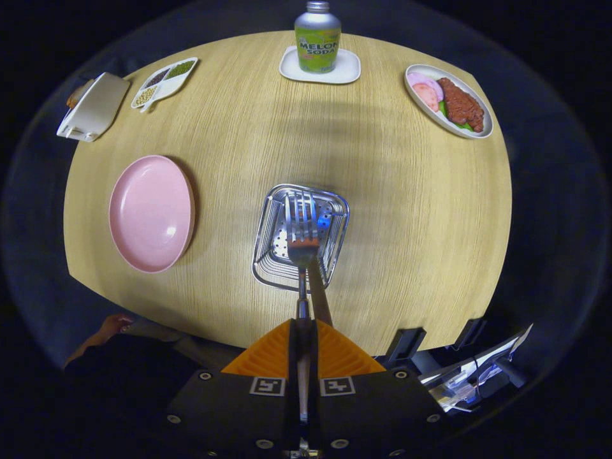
The surface at <179, 125> appears at a camera distance of 0.276 m.
distance from the surface at <313, 123> to the surface at <179, 125> is roughly 0.236 m
The surface at <458, 299> is at a depth of 0.288 m.
In the real scene, the surface at <453, 234> and the surface at <347, 158> are separated by 0.217 m, point to point.
Along the camera's viewing axis, the surface at <171, 224> is 0.288 m out.
